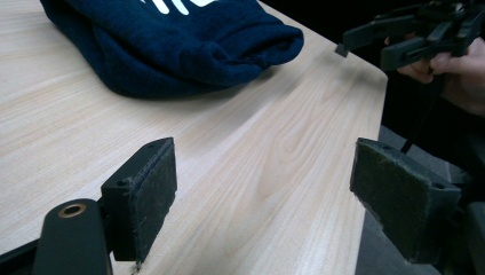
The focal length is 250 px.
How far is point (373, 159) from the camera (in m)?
0.083
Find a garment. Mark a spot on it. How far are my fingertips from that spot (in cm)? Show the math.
Where the fingertips would meet: at (263, 154), depth ~ 11.4 cm
Garment: at (164, 48), depth ~ 16.7 cm
Ahead = object depth - fingertip depth = 16.7 - 11.4 = 5.3 cm
Right of the fingertips ~ -6.3 cm
Down from the fingertips ~ -6.8 cm
Straight-line distance = sqrt(ahead**2 + right**2 + down**2) = sqrt(5.3**2 + (-6.3)**2 + (-6.8)**2) = 10.7 cm
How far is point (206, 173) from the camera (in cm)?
15.9
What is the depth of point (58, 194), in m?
0.122
